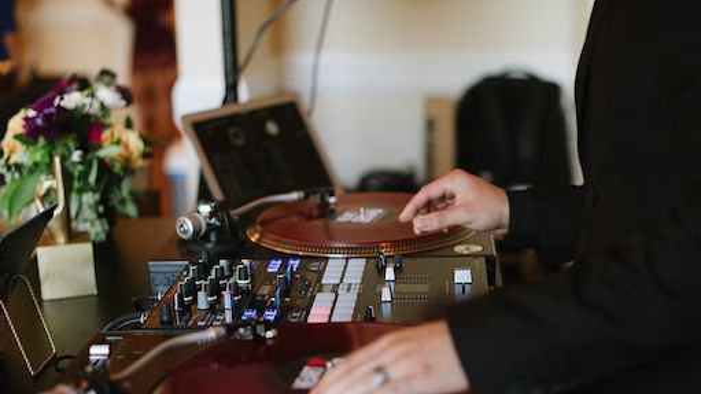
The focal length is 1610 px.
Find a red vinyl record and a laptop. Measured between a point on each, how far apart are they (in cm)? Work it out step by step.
Red vinyl record: pixel (268, 391), depth ~ 169.2 cm
Laptop: pixel (258, 150), depth ~ 272.1 cm
Gap in the image plane ~ 35.0 cm
Depth gap = 272.1 - 169.2 = 102.9 cm
Straight-line distance = sqrt(gap in the image plane**2 + depth gap**2) = sqrt(35.0**2 + 102.9**2) = 108.7 cm
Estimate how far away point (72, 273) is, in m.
2.288
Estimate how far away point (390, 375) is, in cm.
162.6
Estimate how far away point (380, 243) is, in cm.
221.5
